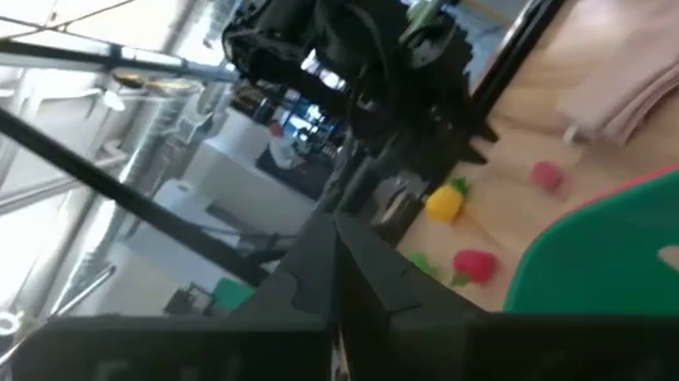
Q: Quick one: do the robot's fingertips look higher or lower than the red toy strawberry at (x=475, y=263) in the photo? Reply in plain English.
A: In the photo, the robot's fingertips appear higher than the red toy strawberry at (x=475, y=263).
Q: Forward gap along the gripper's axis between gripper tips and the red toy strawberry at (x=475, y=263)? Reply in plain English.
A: 286mm ahead.
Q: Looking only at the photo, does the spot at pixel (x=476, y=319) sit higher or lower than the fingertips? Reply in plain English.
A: In the photo, the spot at pixel (x=476, y=319) appears lower than the fingertips.
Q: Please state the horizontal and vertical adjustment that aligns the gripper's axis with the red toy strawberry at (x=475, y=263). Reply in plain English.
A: The move is 186mm right and 214mm down.
